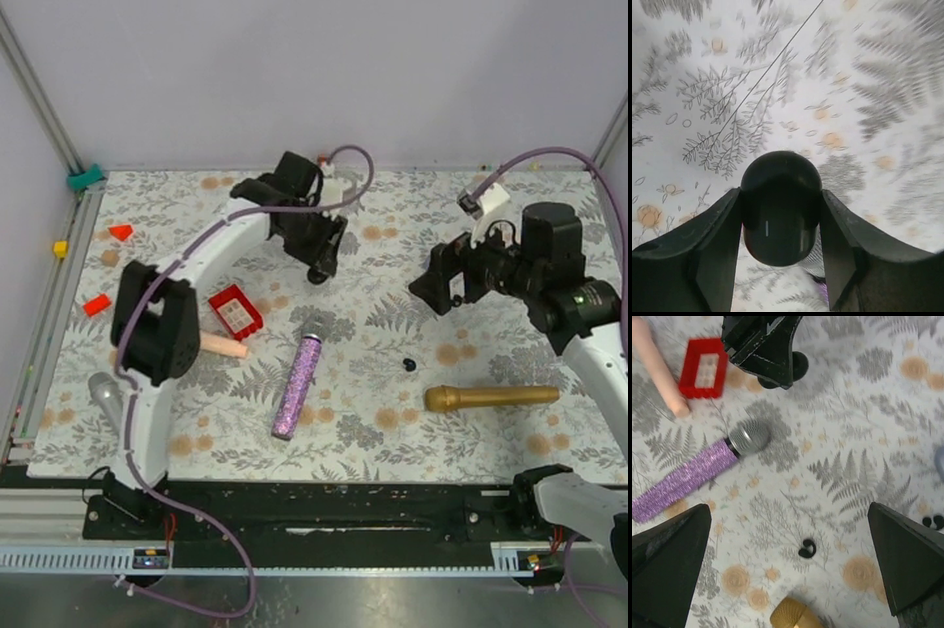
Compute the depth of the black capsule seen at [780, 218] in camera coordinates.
129 millimetres
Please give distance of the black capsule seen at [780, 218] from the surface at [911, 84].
189 millimetres
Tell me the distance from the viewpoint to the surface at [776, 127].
230 millimetres
